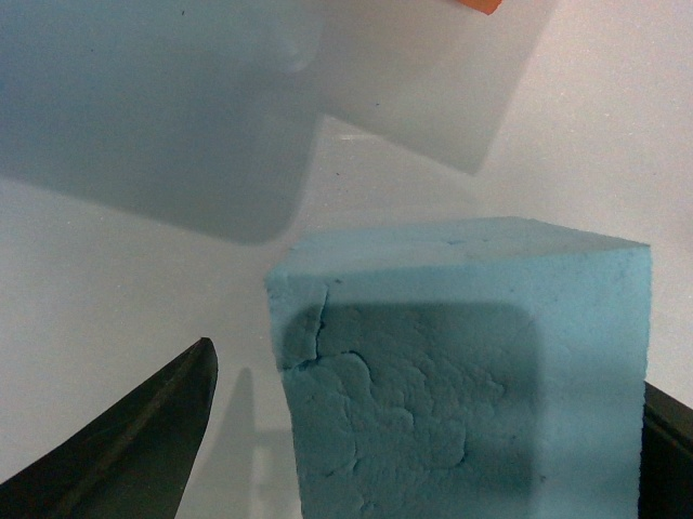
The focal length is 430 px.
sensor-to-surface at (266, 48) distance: 12.2 centimeters
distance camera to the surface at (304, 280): 6.8 centimeters
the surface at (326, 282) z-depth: 6.8 centimeters
